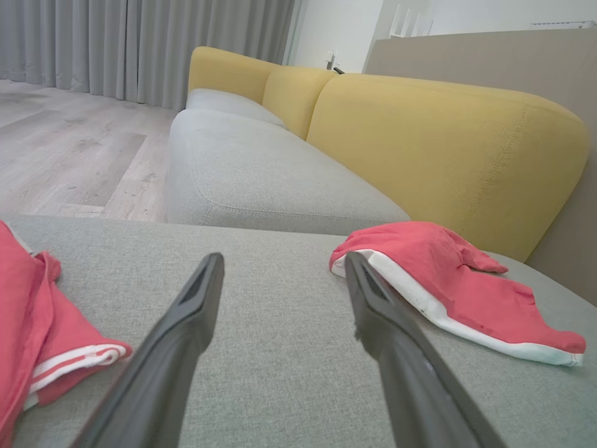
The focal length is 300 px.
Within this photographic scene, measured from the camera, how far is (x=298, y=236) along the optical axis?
43.5 centimetres

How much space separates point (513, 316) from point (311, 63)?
2657 mm

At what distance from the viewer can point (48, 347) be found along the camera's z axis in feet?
0.504

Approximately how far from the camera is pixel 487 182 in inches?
27.03

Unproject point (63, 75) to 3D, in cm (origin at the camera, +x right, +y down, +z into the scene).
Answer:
(-226.9, -144.4, 281.0)

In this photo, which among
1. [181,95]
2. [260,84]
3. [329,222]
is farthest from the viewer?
[181,95]

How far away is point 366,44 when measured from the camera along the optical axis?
1.780 m

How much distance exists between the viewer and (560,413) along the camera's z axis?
239mm

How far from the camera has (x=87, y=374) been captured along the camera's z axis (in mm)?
158

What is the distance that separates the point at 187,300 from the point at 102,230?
29.4cm

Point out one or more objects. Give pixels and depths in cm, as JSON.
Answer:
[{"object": "yellow backrest", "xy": [431, 142], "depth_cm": 82.4}]

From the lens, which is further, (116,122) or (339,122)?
(116,122)

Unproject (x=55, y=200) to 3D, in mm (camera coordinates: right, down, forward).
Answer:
(-869, -85, 1028)

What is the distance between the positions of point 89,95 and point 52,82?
385 millimetres

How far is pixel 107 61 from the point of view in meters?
2.880

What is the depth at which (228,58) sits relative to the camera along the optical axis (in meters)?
2.522

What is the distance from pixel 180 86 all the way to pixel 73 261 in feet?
11.377

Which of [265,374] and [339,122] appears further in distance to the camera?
[339,122]
